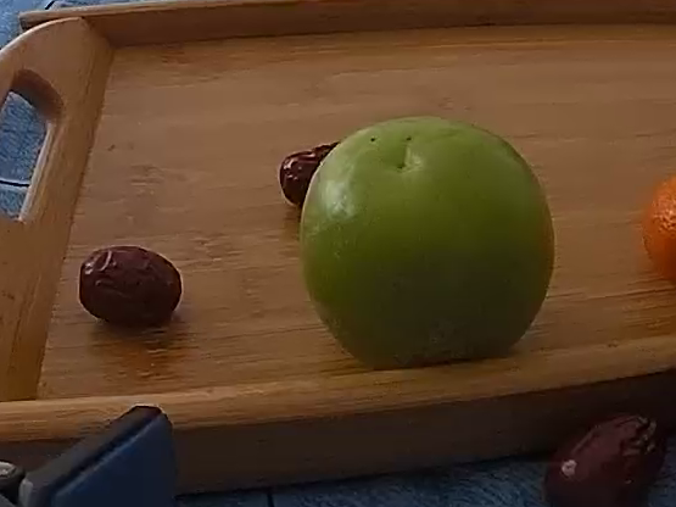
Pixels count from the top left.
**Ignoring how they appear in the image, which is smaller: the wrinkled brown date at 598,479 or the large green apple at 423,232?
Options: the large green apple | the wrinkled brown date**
the wrinkled brown date

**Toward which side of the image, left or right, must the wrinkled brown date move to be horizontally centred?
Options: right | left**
left

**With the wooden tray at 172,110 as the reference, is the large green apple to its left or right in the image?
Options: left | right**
right

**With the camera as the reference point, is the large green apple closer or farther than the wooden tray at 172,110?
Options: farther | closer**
closer

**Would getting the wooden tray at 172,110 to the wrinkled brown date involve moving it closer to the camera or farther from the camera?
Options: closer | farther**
closer

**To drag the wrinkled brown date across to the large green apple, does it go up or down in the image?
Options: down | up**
up

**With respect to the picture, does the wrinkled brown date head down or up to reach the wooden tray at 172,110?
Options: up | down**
up

